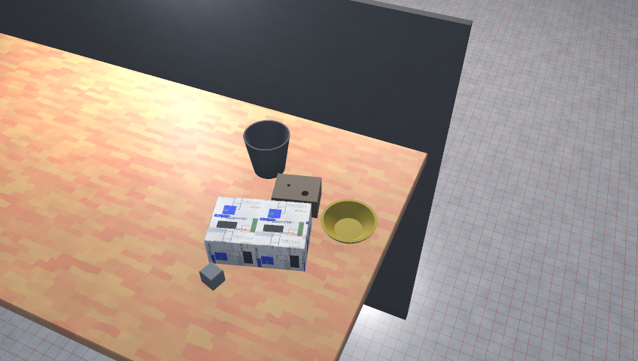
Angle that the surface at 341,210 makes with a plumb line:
41 degrees
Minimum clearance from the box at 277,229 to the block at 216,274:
1.6cm
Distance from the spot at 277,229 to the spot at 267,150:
17.2cm
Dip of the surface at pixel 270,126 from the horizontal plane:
81 degrees
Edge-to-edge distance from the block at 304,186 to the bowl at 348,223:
1.4cm
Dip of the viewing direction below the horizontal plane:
45 degrees
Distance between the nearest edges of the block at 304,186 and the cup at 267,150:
2.5cm
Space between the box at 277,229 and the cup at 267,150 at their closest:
10.0cm
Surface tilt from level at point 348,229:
0 degrees
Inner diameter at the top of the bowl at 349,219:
9.0cm
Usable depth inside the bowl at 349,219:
2.4cm
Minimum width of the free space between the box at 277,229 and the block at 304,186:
2.0cm
